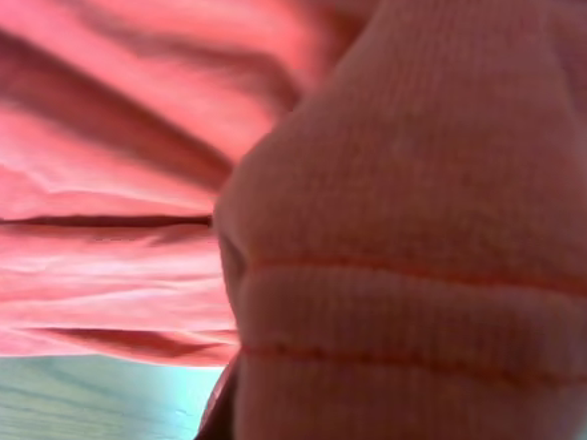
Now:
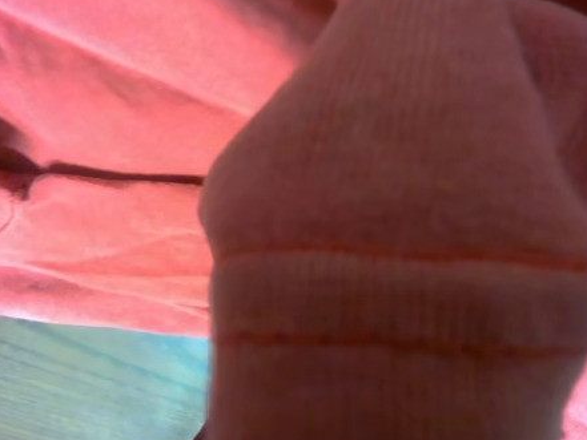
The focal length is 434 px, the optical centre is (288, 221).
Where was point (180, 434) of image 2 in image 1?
out of view
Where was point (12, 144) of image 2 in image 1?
out of view
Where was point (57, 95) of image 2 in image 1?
out of view
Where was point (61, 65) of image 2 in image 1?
out of view
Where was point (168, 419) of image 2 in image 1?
[63, 434]
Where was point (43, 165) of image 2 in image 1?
out of view
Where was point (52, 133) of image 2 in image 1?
out of view
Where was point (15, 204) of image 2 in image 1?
out of view
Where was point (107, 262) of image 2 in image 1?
out of view
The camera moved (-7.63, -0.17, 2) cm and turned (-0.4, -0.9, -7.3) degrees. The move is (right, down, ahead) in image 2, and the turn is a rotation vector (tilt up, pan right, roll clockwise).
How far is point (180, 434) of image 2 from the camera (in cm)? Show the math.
Match in image 1: out of view, so can't triangulate
Depth ≈ 23.4 cm
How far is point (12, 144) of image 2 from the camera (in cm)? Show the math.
Match in image 1: out of view, so can't triangulate
Depth ≈ 13.3 cm
